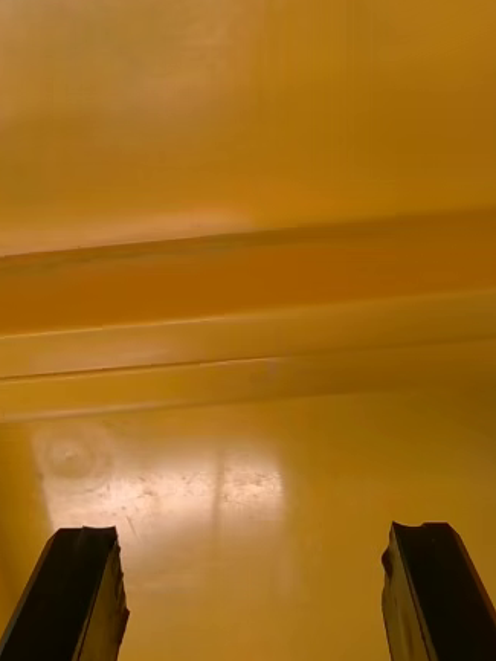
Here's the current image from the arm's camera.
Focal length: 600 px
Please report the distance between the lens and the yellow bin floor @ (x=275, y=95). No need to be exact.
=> Close to 8 inches.
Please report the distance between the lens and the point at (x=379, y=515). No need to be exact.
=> Close to 11 inches.
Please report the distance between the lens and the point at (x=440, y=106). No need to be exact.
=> Close to 8 inches.
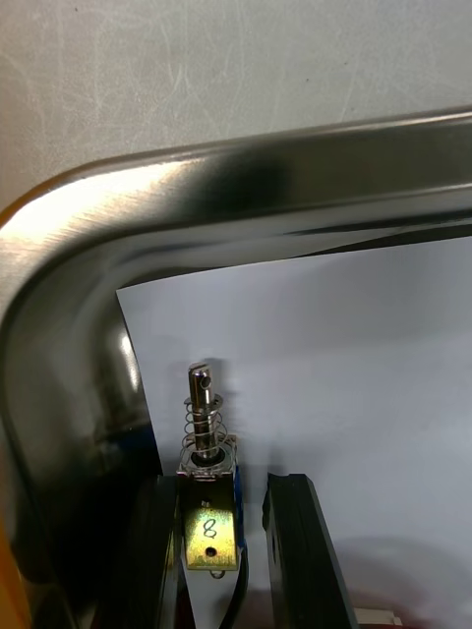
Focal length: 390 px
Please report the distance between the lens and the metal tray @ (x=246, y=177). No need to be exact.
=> Close to 2 inches.
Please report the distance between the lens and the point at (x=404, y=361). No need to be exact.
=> Close to 4 inches.
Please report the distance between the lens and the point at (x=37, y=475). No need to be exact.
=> Close to 3 inches.
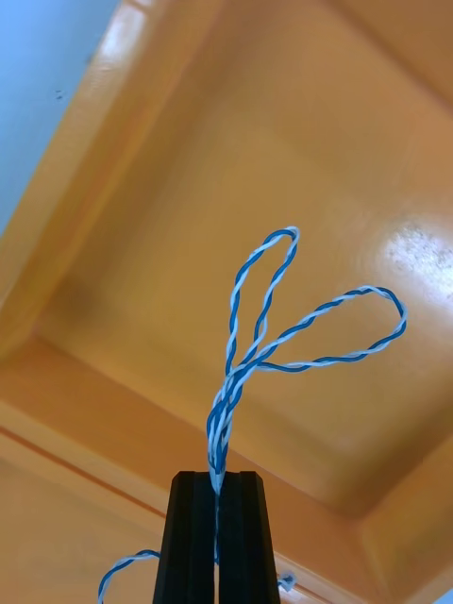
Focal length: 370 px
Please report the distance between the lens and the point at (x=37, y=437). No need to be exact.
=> Close to 8 inches.
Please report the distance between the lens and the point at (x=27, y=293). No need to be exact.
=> Close to 8 inches.
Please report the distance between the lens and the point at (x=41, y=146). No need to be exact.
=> Close to 9 inches.
